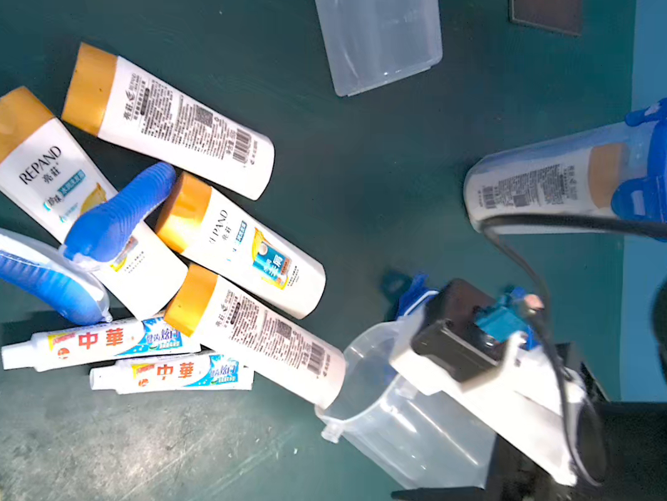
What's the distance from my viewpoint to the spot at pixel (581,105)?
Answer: 22.5 in
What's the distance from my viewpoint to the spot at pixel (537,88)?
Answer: 20.0 in
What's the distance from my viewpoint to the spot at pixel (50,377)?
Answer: 7.9 in
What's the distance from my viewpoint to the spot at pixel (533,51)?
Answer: 19.6 in
